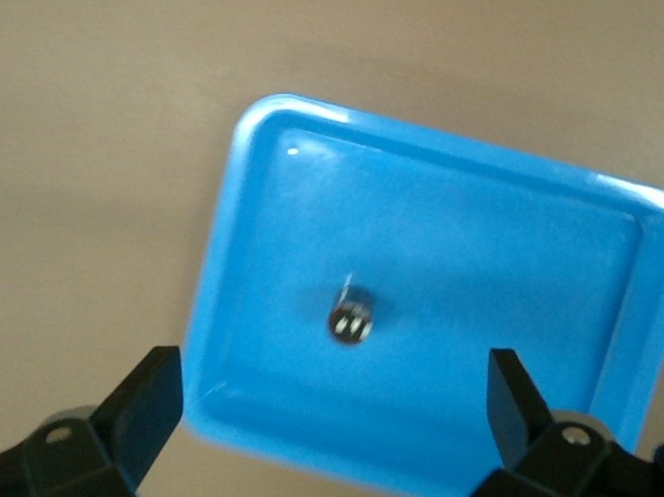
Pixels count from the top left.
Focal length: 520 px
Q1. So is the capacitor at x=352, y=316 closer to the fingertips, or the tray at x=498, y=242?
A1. the capacitor

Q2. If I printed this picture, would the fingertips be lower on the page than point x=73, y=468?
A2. no

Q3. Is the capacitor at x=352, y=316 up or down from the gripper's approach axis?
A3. down

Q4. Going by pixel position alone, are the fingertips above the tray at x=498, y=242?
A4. no

